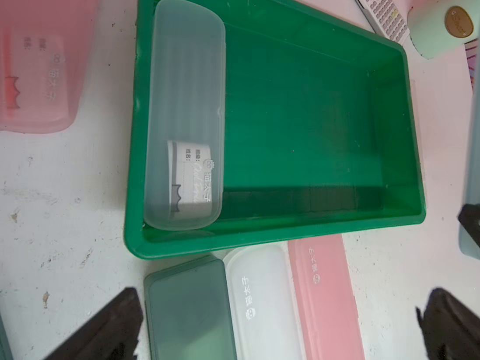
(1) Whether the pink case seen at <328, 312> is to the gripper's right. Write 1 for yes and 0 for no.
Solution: 1
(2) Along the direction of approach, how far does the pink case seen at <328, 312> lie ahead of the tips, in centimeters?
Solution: about 15.8 cm
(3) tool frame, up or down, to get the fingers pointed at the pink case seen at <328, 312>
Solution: down
